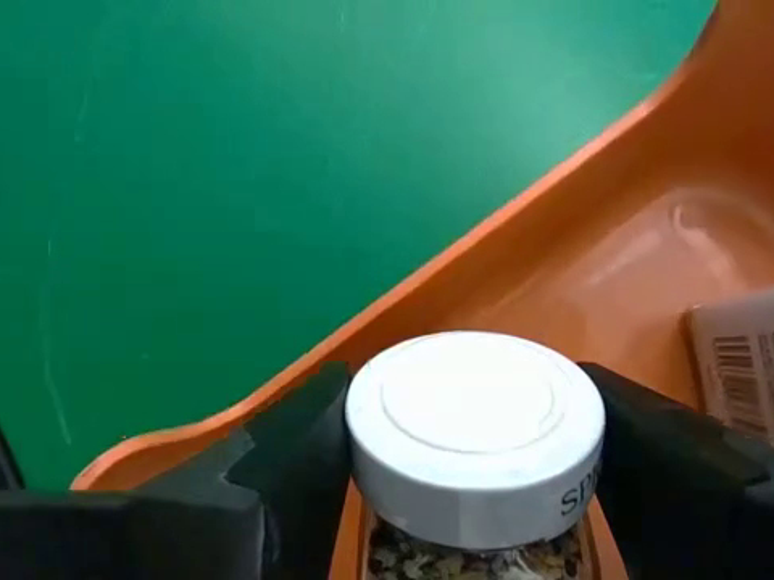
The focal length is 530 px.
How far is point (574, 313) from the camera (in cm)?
15.9
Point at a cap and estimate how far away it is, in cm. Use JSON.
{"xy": [571, 500], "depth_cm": 7.9}
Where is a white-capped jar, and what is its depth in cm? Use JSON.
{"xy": [476, 421], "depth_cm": 8.5}
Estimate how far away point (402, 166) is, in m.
0.179
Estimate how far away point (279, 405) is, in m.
0.082
